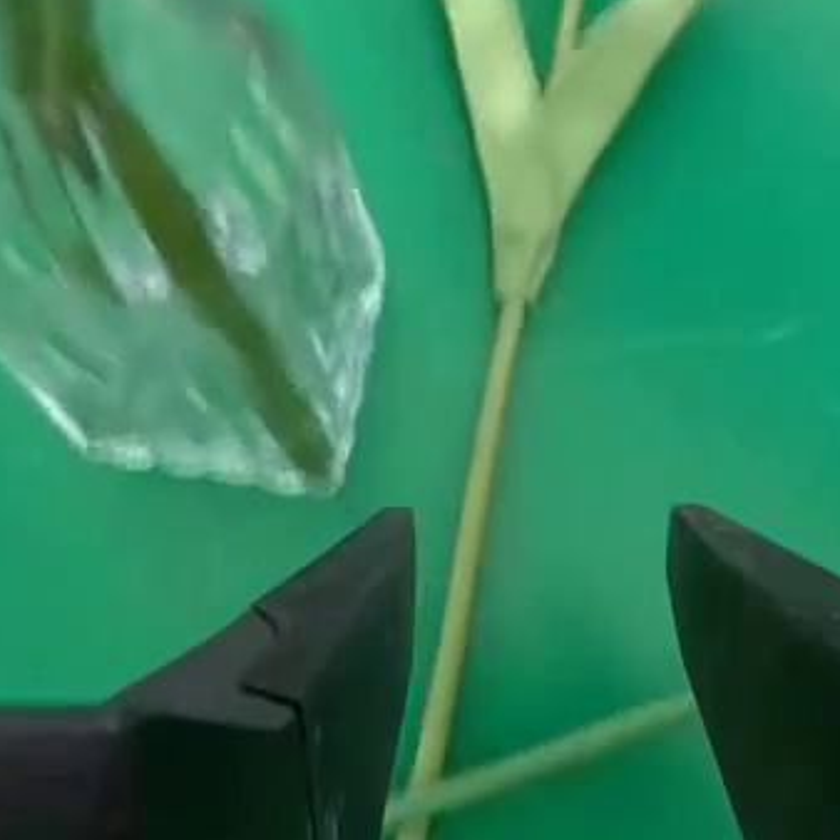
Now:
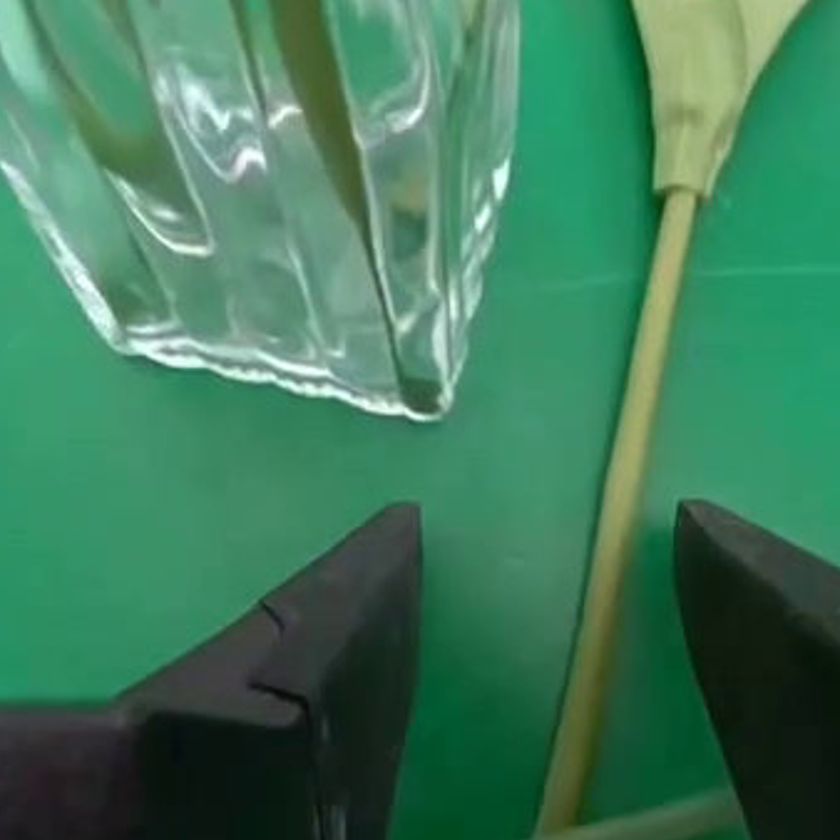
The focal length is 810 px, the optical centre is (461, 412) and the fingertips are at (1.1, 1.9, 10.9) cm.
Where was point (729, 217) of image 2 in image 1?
[556, 313]
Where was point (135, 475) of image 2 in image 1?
[100, 555]
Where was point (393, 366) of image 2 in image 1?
[288, 461]
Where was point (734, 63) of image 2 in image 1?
[550, 193]
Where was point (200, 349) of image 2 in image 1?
[148, 454]
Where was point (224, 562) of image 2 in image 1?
[171, 617]
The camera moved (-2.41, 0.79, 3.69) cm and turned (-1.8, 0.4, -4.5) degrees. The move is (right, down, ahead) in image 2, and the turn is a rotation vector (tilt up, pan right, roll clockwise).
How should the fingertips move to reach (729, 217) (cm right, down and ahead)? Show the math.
Match in image 1: (556, 313)
Lens distortion: small
With the camera's turn undone = (556, 313) rotated by (1.8, -0.4, 4.5) degrees = (559, 295)
Shift in x = 559 - 729 = -170 px
Pixels from centre = 559 - 461 = 98 px
Depth = (focal length · move right - pixels from centre · move ahead) / shift = (810 · (-2.41) - 98 · 3.69) / (-170) = (-1952.1 - 361.62) / (-170) = -2313.72 / (-170) = 13.6 cm
Right of the camera = (x - centre x) · depth / focal length = (729 - 461) · 13.6 / 810 = 4.5 cm
Down from the camera = (y - centre y) · depth / focal length = (217 - 412) · 13.6 / 810 = -3.3 cm
From the fingertips = (right, down, depth) - fingertips = (4.5, -3.3, 13.6) - (1.1, 1.9, 10.9) = (3.4, -5.2, 2.7) cm
Between the fingers? no
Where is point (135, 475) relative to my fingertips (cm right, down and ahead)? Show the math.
Match in image 1: (100, 555)
Lens distortion: small
With the camera's turn undone = (100, 555) rotated by (1.8, -0.4, 4.5) degrees = (86, 500)
Shift in x = 86 - 135 = -49 px
Pixels from centre = 86 - 461 = -375 px
Depth = (focal length · move right - pixels from centre · move ahead) / shift = (810 · (-2.41) - (-375) · 3.69) / (-49) = (-1952.1 - (-1383.75)) / (-49) = -568.35 / (-49) = 11.6 cm
Right of the camera = (x - centre x) · depth / focal length = (135 - 461) · 11.6 / 810 = -4.7 cm
Down from the camera = (y - centre y) · depth / focal length = (475 - 412) · 11.6 / 810 = 0.9 cm
From the fingertips = (right, down, depth) - fingertips = (-4.7, 0.9, 11.6) - (1.1, 1.9, 10.9) = (-5.8, -1.0, 0.7) cm
Between the fingers? no
